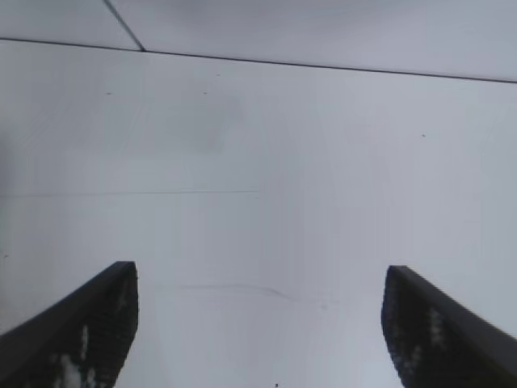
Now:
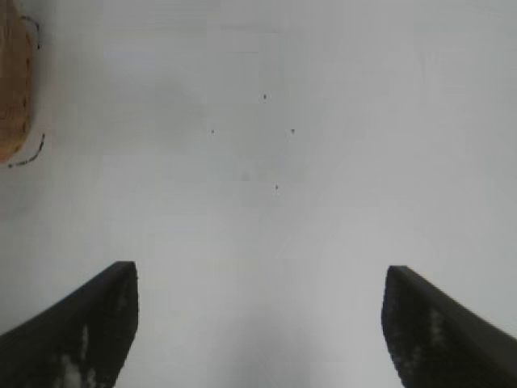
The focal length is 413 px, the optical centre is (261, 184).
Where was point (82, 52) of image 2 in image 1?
hidden
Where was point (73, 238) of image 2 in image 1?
out of view
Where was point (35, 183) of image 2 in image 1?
out of view
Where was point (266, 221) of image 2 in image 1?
out of view
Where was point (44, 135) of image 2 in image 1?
out of view
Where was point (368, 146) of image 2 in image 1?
out of view
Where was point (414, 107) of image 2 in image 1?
out of view
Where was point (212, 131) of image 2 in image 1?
out of view
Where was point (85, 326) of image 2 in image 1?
on the gripper
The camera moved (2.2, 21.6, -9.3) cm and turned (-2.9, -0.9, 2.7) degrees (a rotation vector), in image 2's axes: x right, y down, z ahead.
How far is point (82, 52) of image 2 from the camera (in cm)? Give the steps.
Match in image 1: hidden, so can't triangulate
Depth by eye ~ 39.7 cm
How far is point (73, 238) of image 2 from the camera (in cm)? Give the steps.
Match in image 1: out of view, so can't triangulate
Depth by eye ~ 39.6 cm
